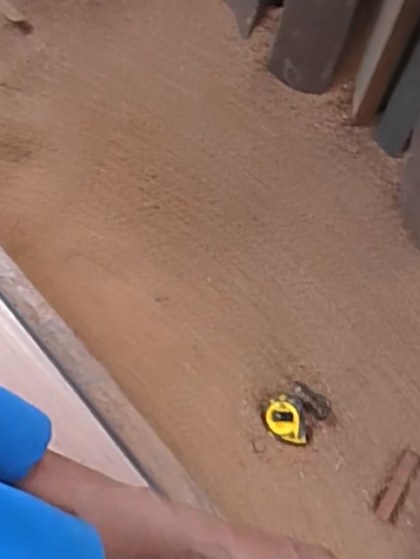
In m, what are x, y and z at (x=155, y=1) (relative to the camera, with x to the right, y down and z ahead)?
(-0.120, -0.609, 1.179)

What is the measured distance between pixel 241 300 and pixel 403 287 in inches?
11.33

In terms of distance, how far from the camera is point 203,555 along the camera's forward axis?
433mm

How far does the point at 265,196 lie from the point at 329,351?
0.298m

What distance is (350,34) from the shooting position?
0.910 m

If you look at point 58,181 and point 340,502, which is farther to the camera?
point 58,181

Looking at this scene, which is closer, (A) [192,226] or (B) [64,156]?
(A) [192,226]

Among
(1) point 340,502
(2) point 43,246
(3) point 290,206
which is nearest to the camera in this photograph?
(1) point 340,502

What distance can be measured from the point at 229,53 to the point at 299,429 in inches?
27.28

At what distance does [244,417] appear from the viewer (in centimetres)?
95.7

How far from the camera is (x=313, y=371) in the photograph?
3.090 ft

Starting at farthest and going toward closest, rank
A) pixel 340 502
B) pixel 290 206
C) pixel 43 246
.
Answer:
pixel 43 246 → pixel 290 206 → pixel 340 502

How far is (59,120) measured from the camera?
4.378 ft

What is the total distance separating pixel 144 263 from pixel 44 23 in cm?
74.2

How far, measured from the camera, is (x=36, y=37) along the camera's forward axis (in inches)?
56.13

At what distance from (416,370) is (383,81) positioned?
484mm

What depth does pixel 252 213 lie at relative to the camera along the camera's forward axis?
3.346 feet

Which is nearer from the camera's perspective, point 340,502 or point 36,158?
point 340,502

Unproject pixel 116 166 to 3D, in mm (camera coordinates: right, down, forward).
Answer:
(-199, -245, 1202)

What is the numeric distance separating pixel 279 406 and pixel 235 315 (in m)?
0.177

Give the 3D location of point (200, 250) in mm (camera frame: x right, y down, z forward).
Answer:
(-17, -58, 1079)

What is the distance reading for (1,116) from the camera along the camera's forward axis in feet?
4.590

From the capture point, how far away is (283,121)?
993 millimetres
